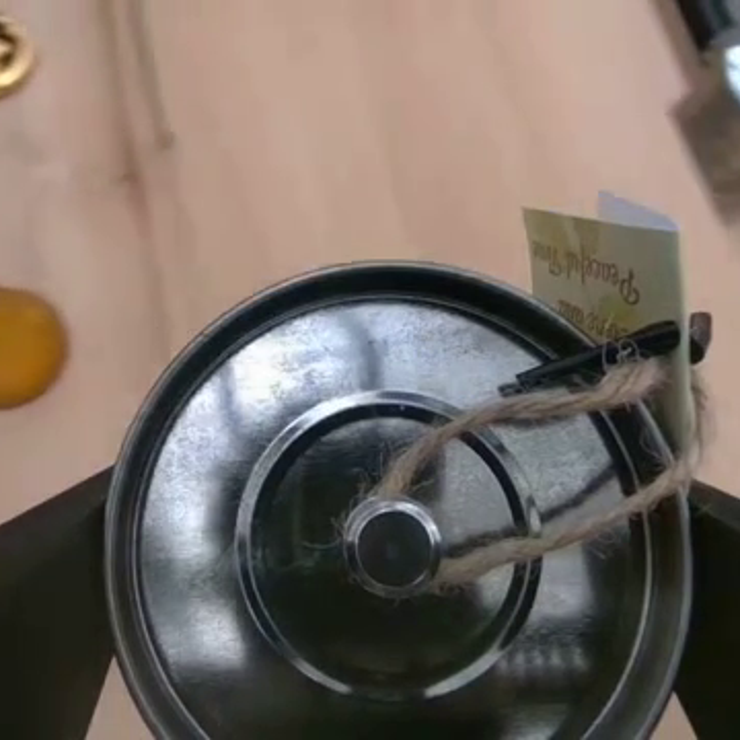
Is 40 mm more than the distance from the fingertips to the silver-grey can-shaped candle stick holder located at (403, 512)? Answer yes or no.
yes
